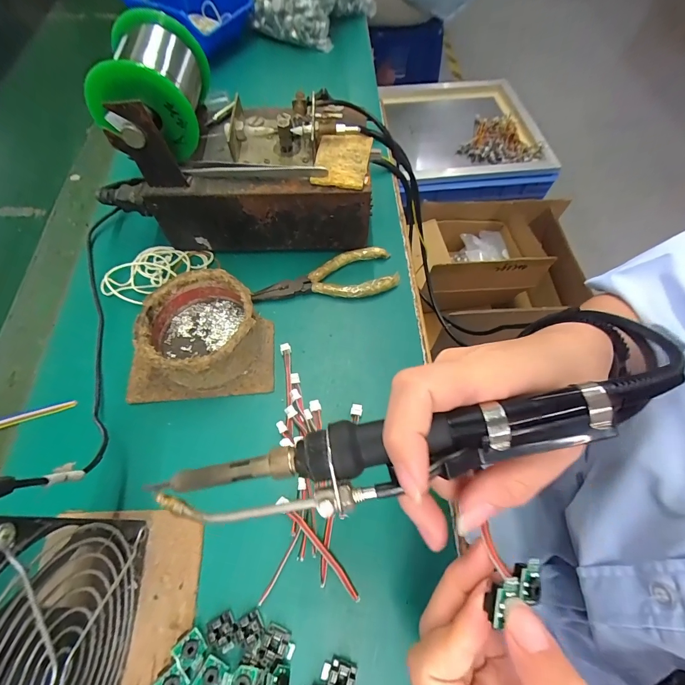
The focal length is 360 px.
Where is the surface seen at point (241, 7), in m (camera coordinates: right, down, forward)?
(-0.138, -0.458, 0.487)

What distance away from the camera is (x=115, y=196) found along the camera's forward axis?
296 mm

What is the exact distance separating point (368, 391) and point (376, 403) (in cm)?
1.1

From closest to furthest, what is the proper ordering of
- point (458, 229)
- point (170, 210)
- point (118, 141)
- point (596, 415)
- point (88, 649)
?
point (596, 415), point (88, 649), point (118, 141), point (170, 210), point (458, 229)

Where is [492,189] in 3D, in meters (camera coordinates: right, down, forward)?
(0.404, -0.412, 0.958)

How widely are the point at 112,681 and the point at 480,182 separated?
1.089 metres

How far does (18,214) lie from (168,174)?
219 mm

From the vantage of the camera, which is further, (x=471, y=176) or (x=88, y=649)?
(x=471, y=176)

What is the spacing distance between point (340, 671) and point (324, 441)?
0.495ft

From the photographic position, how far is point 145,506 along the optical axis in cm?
23.8

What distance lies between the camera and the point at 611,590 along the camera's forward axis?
0.207 m

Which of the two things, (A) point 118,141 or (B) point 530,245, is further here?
(B) point 530,245

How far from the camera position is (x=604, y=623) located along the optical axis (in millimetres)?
206

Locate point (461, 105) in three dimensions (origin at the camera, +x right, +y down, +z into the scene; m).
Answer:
(0.368, -0.731, 1.101)

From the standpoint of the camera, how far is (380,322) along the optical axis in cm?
30.4

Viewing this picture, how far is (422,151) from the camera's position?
3.681 feet

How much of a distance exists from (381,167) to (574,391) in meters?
0.322

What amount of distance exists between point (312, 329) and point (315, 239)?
0.276 feet

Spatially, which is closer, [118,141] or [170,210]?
[118,141]

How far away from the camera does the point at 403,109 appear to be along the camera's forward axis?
99.7 cm

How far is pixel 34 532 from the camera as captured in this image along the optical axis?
0.146m

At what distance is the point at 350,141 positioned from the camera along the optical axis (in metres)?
0.290

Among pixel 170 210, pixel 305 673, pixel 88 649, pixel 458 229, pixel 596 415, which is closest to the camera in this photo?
pixel 596 415
